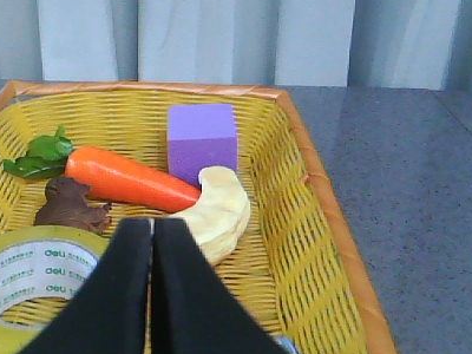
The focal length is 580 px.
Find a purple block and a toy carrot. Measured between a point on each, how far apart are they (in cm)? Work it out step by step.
Purple block: at (203, 137), depth ≈ 48.6 cm
Toy carrot: at (116, 178), depth ≈ 48.8 cm
Offset across the image ≈ 8.1 cm
Depth offset = 48.8 - 48.6 = 0.2 cm
Distance = √(offset across the image² + depth offset²) = √(8.1² + 0.2²) = 8.1 cm
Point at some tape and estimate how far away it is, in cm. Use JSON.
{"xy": [32, 262], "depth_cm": 39.2}
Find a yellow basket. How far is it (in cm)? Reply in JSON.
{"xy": [294, 270], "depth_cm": 39.9}
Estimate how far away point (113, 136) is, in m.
0.577
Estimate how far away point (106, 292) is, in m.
0.083
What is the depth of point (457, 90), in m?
0.766
